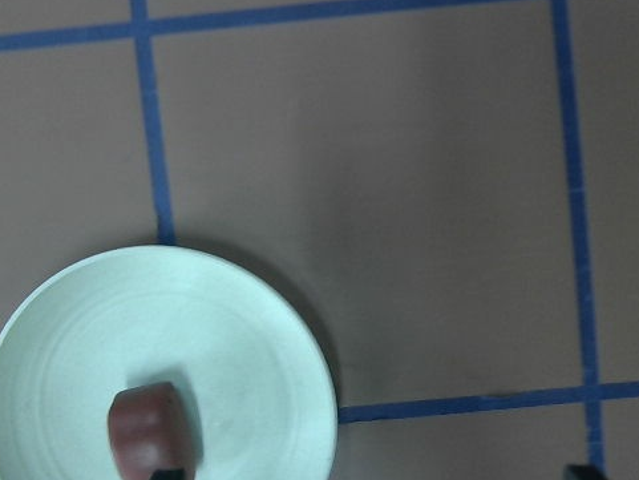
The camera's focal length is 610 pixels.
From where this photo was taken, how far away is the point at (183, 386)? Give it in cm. 36.6 cm.
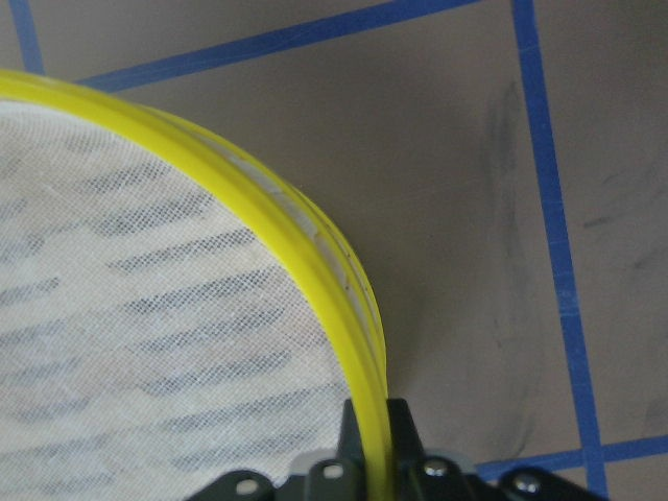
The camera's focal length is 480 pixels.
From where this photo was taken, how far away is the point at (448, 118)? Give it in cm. 23.3 cm.
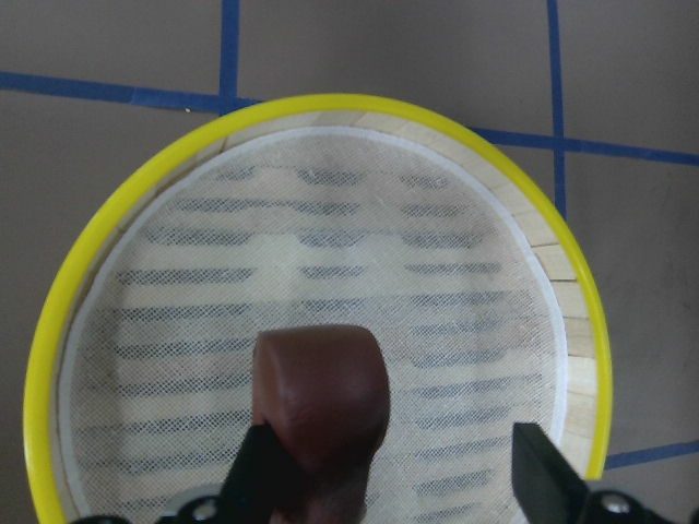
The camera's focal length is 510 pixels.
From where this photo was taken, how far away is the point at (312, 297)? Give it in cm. 21.5 cm.
